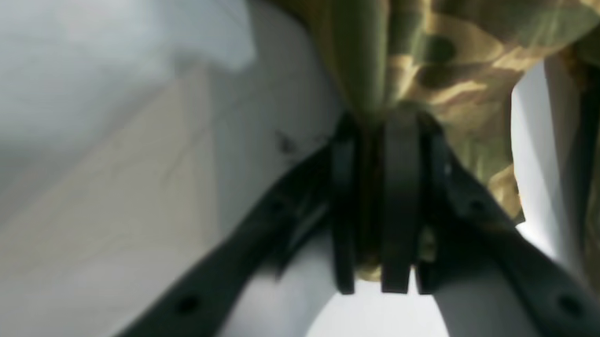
depth of the point at column 74, row 148: 9.0 centimeters
depth of the point at column 160, row 258: 10.1 centimeters
far object the point at column 516, row 263 vs the point at column 293, row 89: the point at column 293, row 89
the point at column 53, row 14 range from camera: 8.4 centimeters
distance from the point at column 145, row 61 to the point at column 293, row 89: 3.4 centimeters
the point at column 53, row 14 / the point at column 160, row 258 distance: 5.1 centimeters
